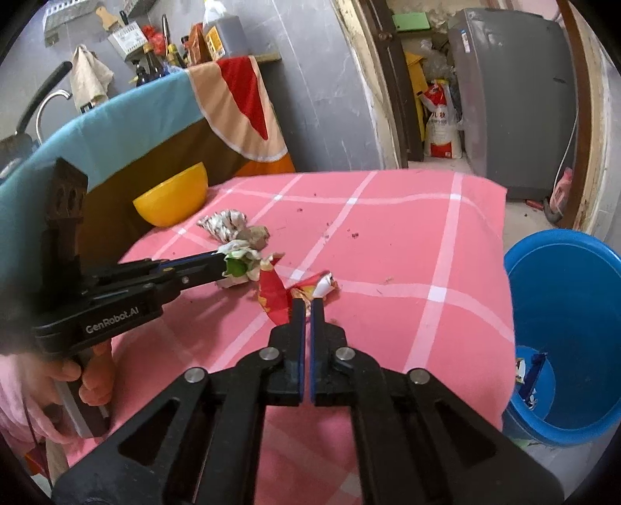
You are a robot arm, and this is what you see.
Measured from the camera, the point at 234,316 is 16.6 centimetres away.
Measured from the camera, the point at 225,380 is 7.0 centimetres away.
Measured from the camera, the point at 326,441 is 8.0 centimetres away.
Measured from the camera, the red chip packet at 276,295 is 13.6 centimetres away.
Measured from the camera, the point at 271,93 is 61.5 centimetres away.
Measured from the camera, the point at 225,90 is 40.5 centimetres away.
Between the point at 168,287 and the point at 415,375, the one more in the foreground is the point at 415,375.
